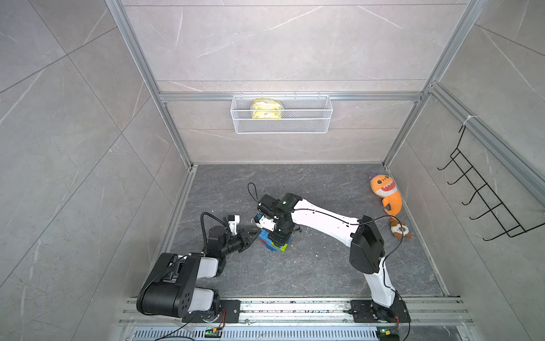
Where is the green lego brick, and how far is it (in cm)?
(282, 248), 83.3 cm
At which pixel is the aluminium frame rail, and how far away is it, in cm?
(161, 94), 93.0 cm
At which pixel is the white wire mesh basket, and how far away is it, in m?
(249, 114), 0.907 m
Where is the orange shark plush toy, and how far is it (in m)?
(384, 186), 1.019 m
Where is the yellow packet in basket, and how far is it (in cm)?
(258, 104), 88.2 cm
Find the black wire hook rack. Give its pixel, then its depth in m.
(457, 156), 0.773 m
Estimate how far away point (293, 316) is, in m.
0.742
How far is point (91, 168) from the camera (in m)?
0.629
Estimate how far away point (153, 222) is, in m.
0.945
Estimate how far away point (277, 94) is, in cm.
90.4
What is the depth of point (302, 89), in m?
0.925
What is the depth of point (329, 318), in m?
0.744
